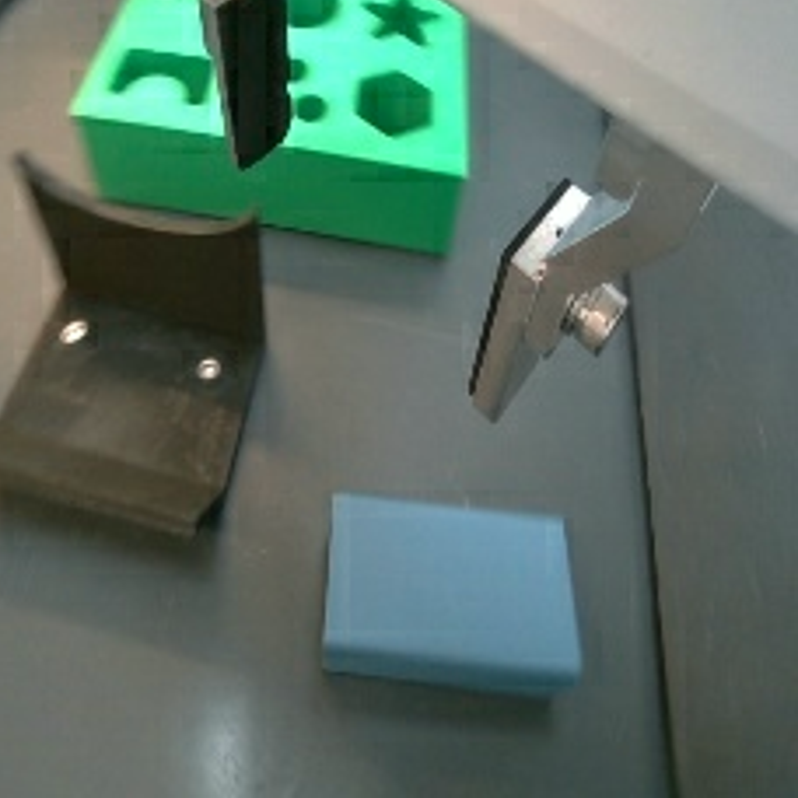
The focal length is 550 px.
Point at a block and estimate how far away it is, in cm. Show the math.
Pixel: (481, 600)
Endpoints: (332, 583), (572, 609)
Apparent size = sqrt((572 - 332)^2 + (609 - 583)^2) = 241 px
True size: about 9.7 cm
Distance = focal length * true size / apparent size = 550 * 9.7 / 241 = 22.1 cm
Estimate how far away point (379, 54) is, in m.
0.36
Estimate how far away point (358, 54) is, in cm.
35.4
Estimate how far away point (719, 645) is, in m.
0.22
